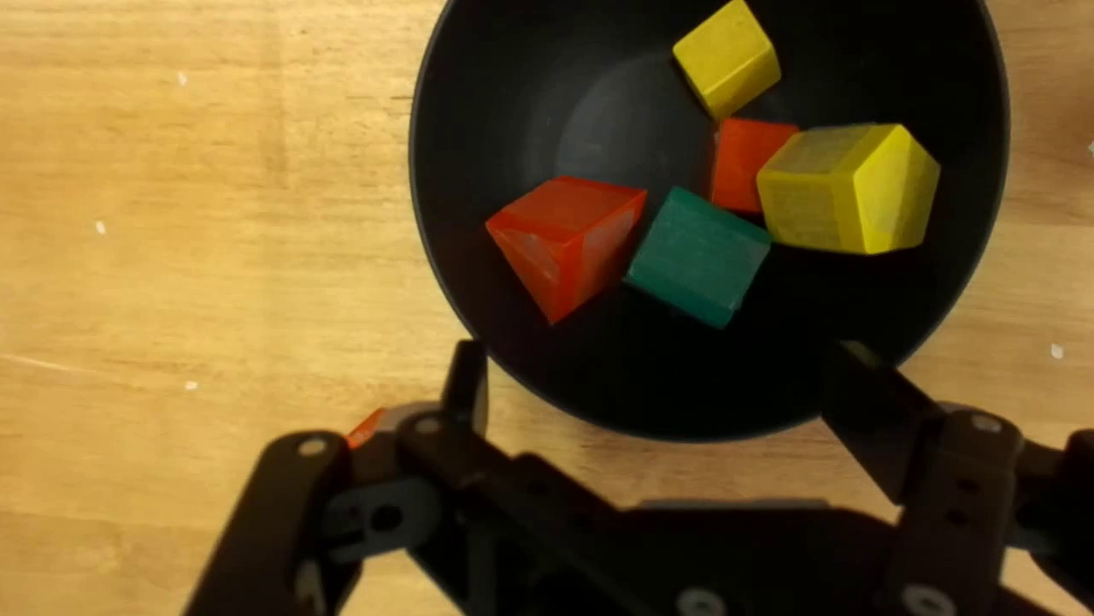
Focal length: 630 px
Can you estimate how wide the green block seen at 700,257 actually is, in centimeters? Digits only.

4.0

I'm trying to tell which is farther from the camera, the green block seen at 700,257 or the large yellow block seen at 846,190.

green block

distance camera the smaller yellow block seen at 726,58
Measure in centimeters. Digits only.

21.7

